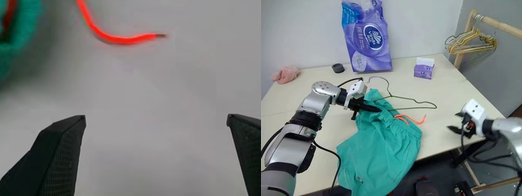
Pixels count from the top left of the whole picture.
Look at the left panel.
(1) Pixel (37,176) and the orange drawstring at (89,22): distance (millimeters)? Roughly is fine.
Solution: 187 millimeters
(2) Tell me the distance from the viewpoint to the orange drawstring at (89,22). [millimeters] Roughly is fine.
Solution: 226 millimeters
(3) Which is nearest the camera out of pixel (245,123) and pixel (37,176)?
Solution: Pixel (37,176)
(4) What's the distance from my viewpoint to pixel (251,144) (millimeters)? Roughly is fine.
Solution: 85 millimeters
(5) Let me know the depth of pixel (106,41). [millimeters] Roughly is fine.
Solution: 226 millimeters
